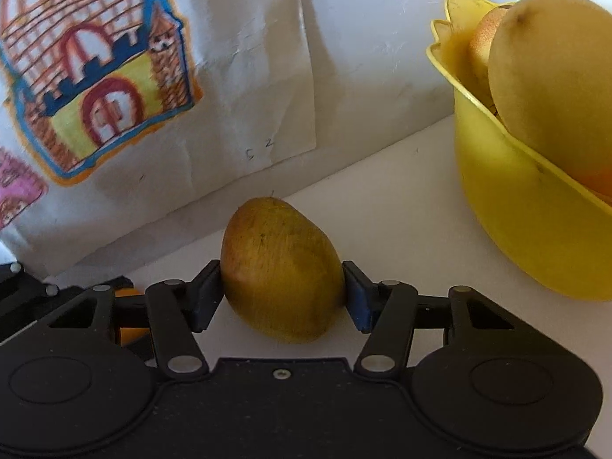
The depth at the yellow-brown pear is 109 mm.
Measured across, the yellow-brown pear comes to 58 mm.
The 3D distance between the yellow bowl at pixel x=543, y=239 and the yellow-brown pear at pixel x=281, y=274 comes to 106 mm.
